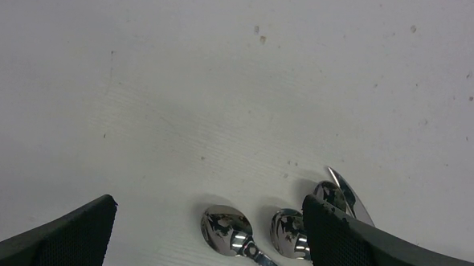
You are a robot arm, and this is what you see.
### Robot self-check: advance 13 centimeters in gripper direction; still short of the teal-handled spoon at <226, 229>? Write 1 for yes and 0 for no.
0

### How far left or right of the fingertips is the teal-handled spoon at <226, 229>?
Best guess: 0.5 inches to the right.

